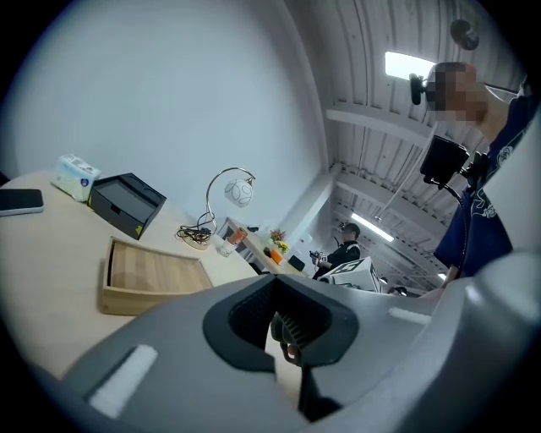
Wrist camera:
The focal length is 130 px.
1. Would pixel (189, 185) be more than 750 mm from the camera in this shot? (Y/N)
Y
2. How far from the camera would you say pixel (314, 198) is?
about 2810 mm
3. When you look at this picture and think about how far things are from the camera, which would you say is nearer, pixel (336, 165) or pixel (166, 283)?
pixel (166, 283)
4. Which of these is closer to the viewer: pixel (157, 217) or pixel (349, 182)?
pixel (157, 217)
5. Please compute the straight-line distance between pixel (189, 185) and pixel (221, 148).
about 455 mm
